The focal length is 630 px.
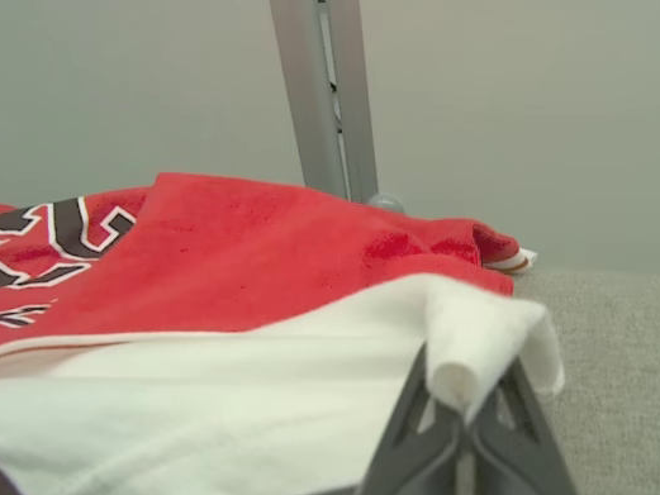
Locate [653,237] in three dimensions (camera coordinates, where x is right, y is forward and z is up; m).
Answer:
(0.307, 0.560, 0.012)

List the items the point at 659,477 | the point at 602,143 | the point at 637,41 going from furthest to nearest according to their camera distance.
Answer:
the point at 602,143, the point at 637,41, the point at 659,477

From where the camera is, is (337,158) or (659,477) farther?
(337,158)

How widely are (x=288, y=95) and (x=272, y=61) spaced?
0.03m

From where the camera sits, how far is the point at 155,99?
2.098 feet

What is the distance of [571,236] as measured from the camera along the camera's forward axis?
58.8 centimetres

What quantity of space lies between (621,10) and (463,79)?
139 mm

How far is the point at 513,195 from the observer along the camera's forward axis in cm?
58.7

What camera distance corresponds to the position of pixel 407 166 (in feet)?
2.00

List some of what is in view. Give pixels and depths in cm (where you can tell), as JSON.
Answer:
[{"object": "metal post", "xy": [307, 27], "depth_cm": 56.7}, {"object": "white sleeve", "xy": [229, 419]}]

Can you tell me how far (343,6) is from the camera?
55.1 centimetres

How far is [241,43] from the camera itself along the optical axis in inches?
23.16

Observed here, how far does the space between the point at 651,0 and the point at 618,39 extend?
0.04 m

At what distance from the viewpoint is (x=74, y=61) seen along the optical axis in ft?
2.11

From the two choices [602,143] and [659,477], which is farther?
[602,143]

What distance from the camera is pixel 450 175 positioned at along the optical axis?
59.9 centimetres

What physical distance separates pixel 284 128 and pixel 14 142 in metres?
0.29

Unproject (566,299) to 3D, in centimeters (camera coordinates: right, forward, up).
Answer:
(10.2, 25.7, -2.2)
